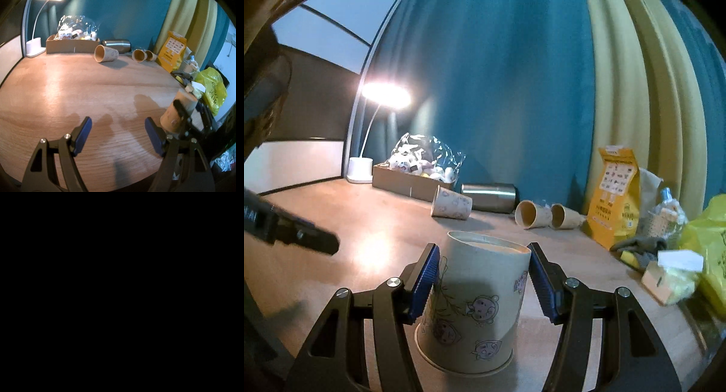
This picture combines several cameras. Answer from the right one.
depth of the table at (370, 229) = 275 mm
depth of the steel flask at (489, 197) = 504 mm
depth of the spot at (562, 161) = 564 mm
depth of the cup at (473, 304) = 85 mm
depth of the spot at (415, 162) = 510 mm
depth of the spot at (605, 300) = 63 mm
